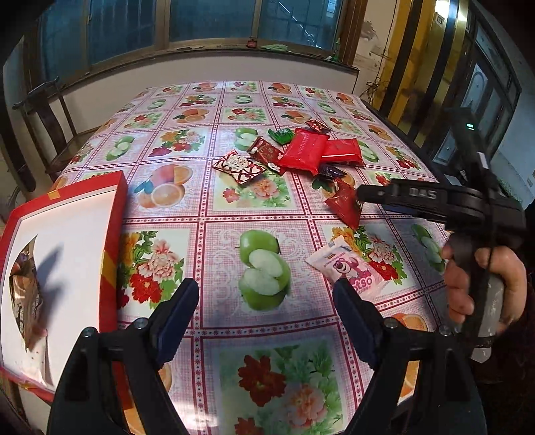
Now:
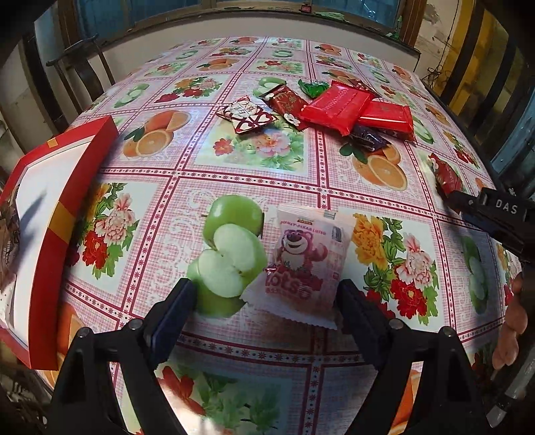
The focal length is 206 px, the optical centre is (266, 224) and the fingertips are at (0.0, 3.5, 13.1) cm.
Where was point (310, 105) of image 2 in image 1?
[284, 153]
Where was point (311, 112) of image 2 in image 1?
[287, 160]
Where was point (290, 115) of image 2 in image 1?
[272, 164]
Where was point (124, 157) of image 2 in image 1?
[143, 209]
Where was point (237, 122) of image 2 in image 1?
[237, 175]
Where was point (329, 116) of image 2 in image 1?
[301, 162]
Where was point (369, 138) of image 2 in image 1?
[330, 173]
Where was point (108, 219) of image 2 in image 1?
[151, 261]
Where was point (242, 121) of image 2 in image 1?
[240, 173]
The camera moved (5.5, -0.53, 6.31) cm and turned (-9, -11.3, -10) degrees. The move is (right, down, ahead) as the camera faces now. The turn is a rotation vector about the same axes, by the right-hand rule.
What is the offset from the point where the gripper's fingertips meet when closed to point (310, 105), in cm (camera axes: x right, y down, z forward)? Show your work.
In image 1: (284, 153)
Lens distortion: too large to triangulate
Depth by eye ~ 18.8 cm
Right of the camera ~ 4.6 cm
Down from the camera ~ -12.7 cm
Offset = (right, down, depth) - fingertips = (4.6, -12.7, 18.8) - (0.0, 3.5, 13.1) = (4.6, -16.2, 5.7) cm
Between the fingers? no
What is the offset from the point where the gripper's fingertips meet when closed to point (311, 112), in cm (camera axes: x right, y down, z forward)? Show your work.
In image 1: (287, 160)
Lens distortion: too large to triangulate
Depth by eye ~ 18.4 cm
Right of the camera ~ 4.6 cm
Down from the camera ~ -11.4 cm
Offset = (right, down, depth) - fingertips = (4.6, -11.4, 18.4) - (0.0, 3.5, 13.1) = (4.6, -14.9, 5.3) cm
Between the fingers? no
